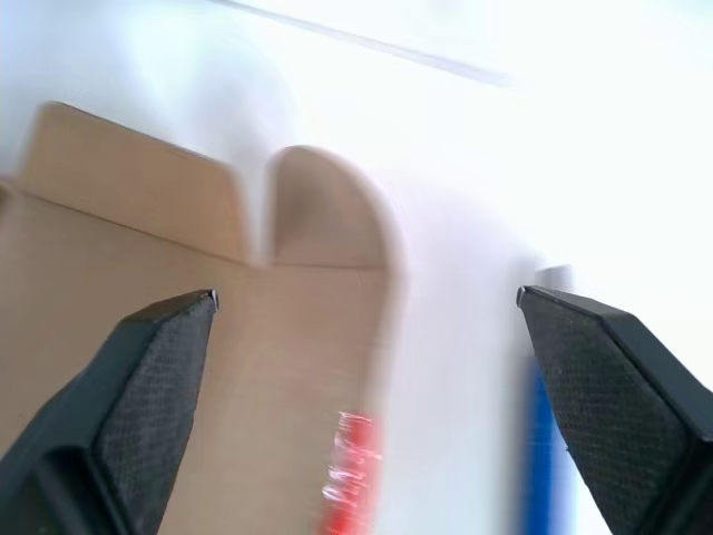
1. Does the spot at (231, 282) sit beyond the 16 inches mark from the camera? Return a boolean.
False
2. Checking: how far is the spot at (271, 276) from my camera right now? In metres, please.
0.178
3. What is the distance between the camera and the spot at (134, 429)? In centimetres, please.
6.3
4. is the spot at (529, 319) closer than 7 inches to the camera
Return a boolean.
True
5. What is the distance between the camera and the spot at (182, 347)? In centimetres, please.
8.1
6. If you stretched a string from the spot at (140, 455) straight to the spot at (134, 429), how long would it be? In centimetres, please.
0.5
